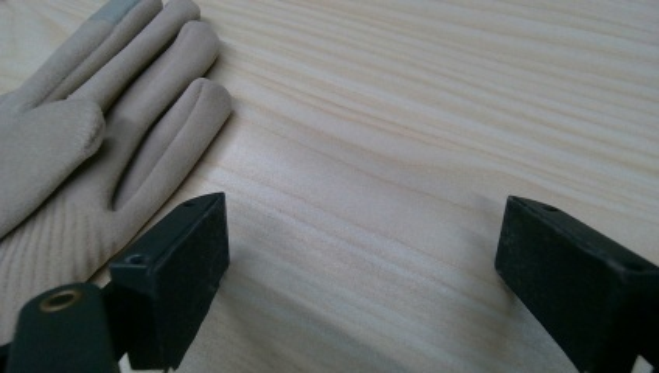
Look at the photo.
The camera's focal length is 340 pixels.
[request] What's the distance to the glove near (86, 140) from the camera position (cm)? Number only.
[reply] 11.1
[request] In this picture, how far from the camera is point (369, 185) (cm)? Number only.
[reply] 11.6
[request] Estimate the camera's range to point (398, 272). Give it in cm. Number only.
[reply] 10.2
[request] Between point (97, 41) and point (451, 308), what's closest to the camera?
[reply] point (451, 308)
[request] So how far away from us is point (518, 249) in this picture (cm)? Number only.
[reply] 7.9
[request] Distance of point (442, 145) from the lens (cm)? Number only.
[reply] 12.4
[request] What's the camera depth reading for point (260, 207) (cm)? Number only.
[reply] 11.3
[request] Can you measure the glove near (86, 140) to point (398, 272) (cm)? Number only.
[reply] 11.0
